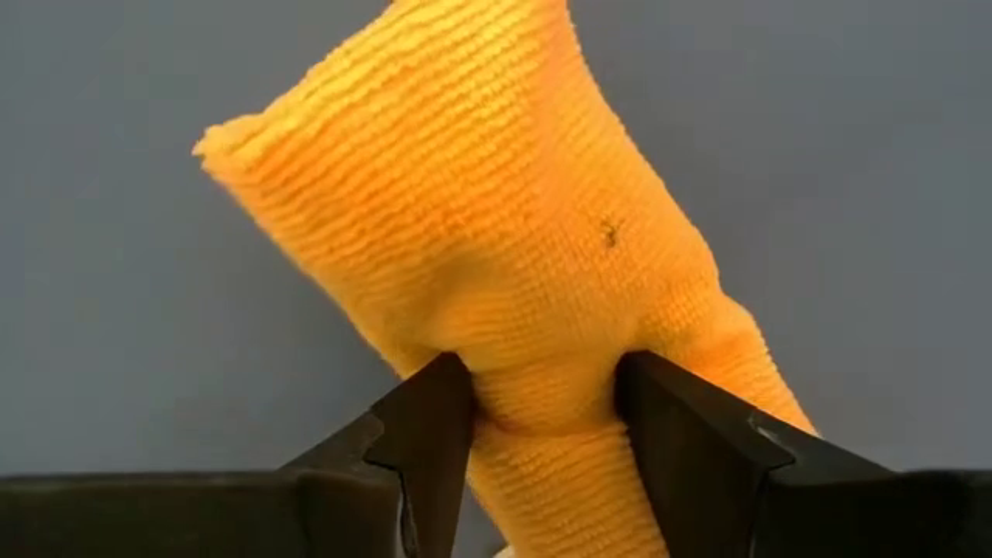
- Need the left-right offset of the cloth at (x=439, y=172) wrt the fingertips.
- 0.8 in left.
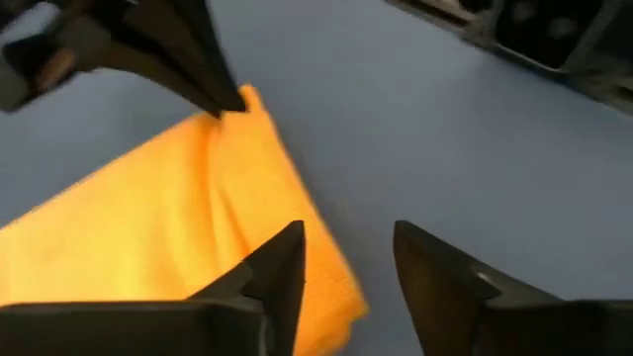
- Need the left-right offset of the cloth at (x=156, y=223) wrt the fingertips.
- 3.9 in left.
